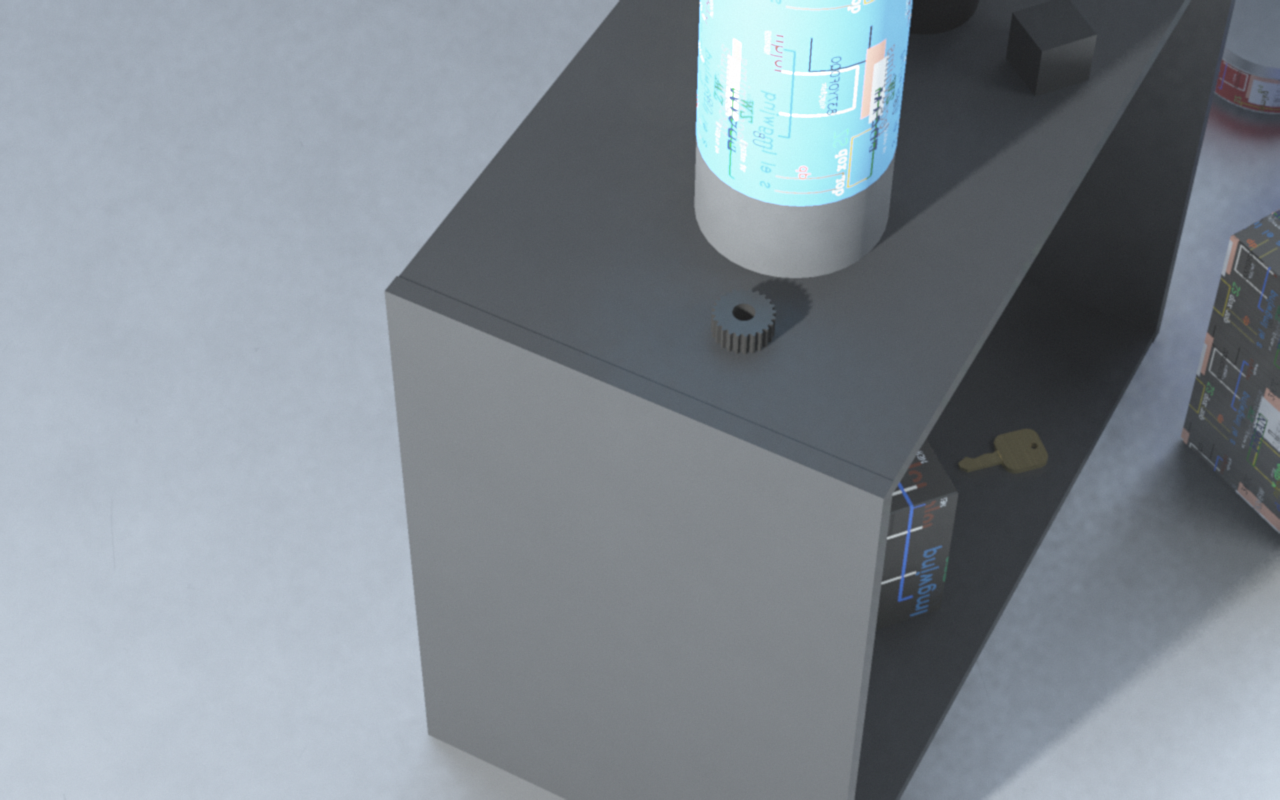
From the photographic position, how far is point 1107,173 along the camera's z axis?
1375 mm

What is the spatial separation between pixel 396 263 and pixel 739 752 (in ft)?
1.390

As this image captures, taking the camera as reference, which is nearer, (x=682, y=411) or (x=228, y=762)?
(x=682, y=411)

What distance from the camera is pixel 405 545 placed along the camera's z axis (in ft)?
4.455

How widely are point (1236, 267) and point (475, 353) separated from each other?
424mm

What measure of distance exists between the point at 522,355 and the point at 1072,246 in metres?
0.477

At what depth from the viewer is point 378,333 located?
4.744ft

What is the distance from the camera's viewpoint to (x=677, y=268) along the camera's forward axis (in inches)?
41.65

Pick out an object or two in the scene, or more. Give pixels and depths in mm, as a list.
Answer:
- key (1011,453): 1382 mm

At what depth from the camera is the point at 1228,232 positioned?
1.496 metres

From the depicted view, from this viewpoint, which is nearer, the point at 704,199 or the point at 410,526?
the point at 704,199

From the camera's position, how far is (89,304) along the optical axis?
57.39 inches

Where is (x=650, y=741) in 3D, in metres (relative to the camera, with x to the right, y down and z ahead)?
(0.005, 0.147, 1.190)

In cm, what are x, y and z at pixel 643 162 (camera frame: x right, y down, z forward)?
(0.1, -9.4, 109.4)

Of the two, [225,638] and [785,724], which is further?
[225,638]

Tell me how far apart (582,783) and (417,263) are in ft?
0.985

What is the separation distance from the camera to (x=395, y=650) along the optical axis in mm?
1318

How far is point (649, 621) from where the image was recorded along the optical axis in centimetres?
112.2
